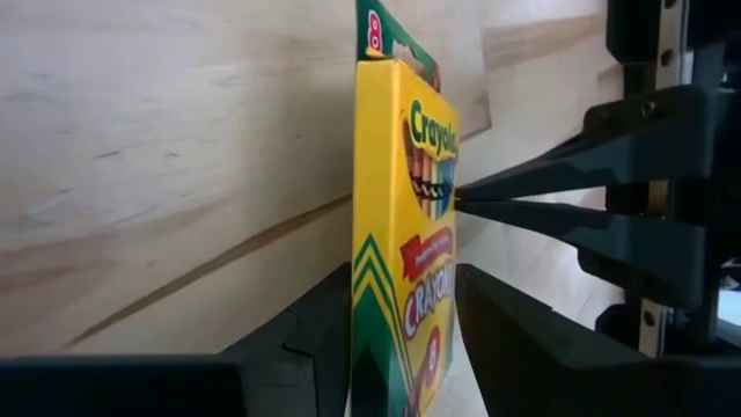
how much sideways and how much vertical for the gripper to target the yellow crayon box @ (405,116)
Answer:
left 0.3 cm; up 4.7 cm
